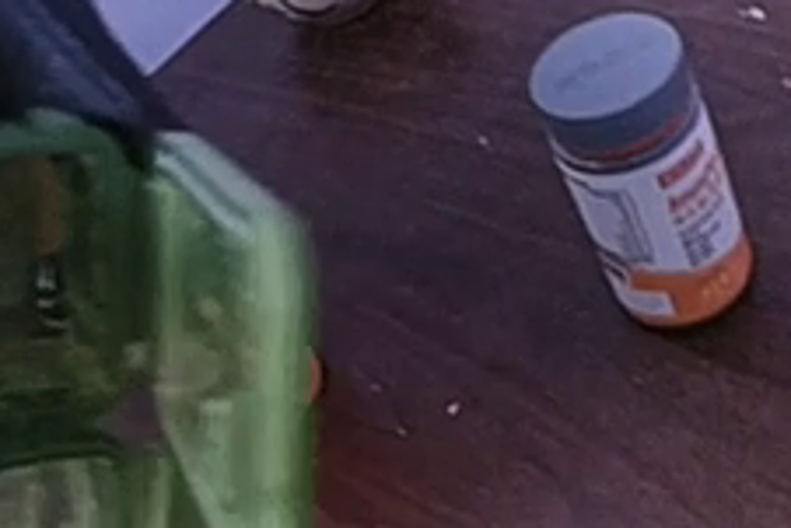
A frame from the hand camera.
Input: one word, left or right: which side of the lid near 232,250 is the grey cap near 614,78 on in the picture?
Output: right
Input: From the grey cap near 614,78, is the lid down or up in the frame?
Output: down
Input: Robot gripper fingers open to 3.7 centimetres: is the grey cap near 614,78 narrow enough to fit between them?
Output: no
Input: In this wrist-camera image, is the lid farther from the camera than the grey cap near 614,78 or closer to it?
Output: closer
